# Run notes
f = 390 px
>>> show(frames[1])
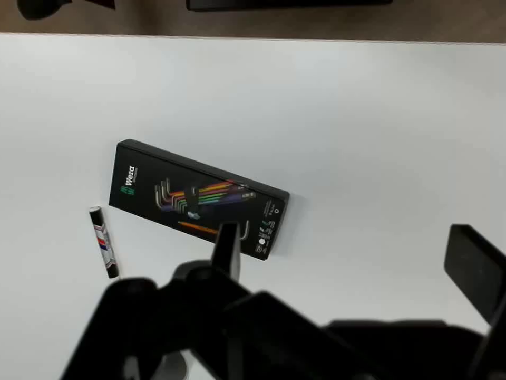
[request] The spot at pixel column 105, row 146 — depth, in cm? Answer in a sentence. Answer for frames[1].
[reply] The spot at pixel column 105, row 146 lies at roughly 58.0 cm from the camera.
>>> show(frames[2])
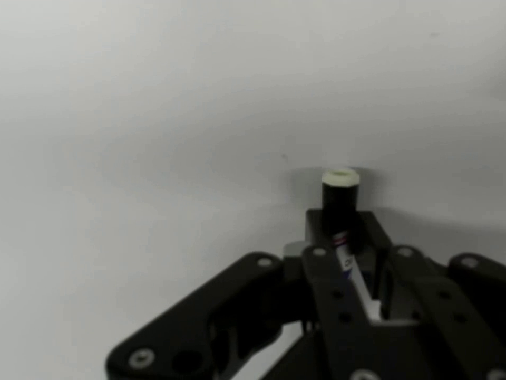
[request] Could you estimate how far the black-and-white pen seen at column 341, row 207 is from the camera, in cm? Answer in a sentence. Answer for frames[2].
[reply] The estimated depth of the black-and-white pen seen at column 341, row 207 from the camera is 16.5 cm.
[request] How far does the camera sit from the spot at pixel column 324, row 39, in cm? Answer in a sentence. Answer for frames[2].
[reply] The spot at pixel column 324, row 39 sits 16.2 cm from the camera.
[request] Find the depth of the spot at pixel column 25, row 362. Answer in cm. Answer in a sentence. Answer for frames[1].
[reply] The depth of the spot at pixel column 25, row 362 is 75.4 cm.
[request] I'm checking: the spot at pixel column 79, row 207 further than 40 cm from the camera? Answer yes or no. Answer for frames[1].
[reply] Yes
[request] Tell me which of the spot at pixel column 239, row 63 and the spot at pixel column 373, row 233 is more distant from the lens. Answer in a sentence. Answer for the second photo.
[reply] Comparing how far the spot at pixel column 239, row 63 and the spot at pixel column 373, row 233 are from the camera, the farther is the spot at pixel column 239, row 63.
